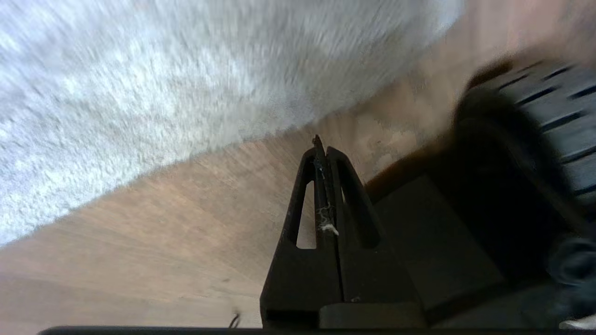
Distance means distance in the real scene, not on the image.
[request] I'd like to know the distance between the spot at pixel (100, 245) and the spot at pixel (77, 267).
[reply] A straight line from the spot at pixel (100, 245) to the spot at pixel (77, 267) would be 54 mm long.
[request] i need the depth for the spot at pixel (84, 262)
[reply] The spot at pixel (84, 262) is at a depth of 344 mm.
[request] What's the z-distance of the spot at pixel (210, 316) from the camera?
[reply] The depth of the spot at pixel (210, 316) is 611 mm.
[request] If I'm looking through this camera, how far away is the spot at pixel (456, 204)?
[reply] By my estimate, the spot at pixel (456, 204) is 269 mm from the camera.
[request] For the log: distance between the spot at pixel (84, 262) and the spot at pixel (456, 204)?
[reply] Measured point to point, the spot at pixel (84, 262) and the spot at pixel (456, 204) are 402 mm apart.
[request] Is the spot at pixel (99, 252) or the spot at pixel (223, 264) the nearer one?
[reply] Of the spot at pixel (99, 252) and the spot at pixel (223, 264), the shallower in depth is the spot at pixel (99, 252).
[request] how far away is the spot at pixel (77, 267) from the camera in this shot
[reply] The picture puts the spot at pixel (77, 267) at a depth of 349 mm.
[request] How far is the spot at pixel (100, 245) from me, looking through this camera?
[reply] The camera depth at the spot at pixel (100, 245) is 331 mm.
